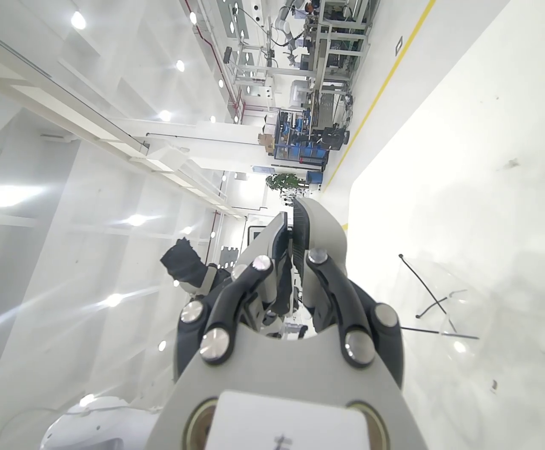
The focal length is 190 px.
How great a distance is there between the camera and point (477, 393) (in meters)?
0.179

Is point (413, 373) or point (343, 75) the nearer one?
point (413, 373)

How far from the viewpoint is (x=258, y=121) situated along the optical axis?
263.41 inches

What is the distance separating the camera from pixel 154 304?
16.293 ft

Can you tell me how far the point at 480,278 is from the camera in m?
0.195

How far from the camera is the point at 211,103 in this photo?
6.158 metres

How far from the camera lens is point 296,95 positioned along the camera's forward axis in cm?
396.3

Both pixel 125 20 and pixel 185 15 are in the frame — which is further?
pixel 185 15

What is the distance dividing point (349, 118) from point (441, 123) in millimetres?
3782

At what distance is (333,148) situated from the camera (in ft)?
13.126

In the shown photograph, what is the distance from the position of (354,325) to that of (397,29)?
294.0 centimetres

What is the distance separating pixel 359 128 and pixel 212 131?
148.60 inches

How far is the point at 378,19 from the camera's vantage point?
8.505ft

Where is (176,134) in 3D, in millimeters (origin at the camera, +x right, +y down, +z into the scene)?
(-2924, -1975, 4905)

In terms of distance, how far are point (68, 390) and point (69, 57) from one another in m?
6.099

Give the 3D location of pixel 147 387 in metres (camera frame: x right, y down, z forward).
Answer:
(-3.523, 4.411, 4.740)

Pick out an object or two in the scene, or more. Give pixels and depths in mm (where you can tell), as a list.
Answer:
- table (467, 171): 229 mm
- zip ties (429, 294)

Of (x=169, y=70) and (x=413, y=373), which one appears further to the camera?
(x=169, y=70)
